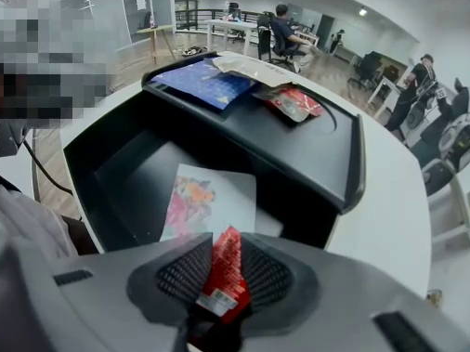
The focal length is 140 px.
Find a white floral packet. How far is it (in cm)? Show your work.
Position in the image: (207, 199)
Edges: (169, 201), (254, 215)
Size in pixels = sqrt((254 - 169)^2 + (215 - 201)^2) = 86 px
True size: about 8.4 cm
Distance = focal length * true size / size in pixels = 140 * 8.4 / 86 = 13.7 cm
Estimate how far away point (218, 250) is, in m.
0.11
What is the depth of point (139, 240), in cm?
11.0
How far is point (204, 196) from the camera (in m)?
0.13
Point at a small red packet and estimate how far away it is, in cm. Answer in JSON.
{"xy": [225, 276], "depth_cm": 9.7}
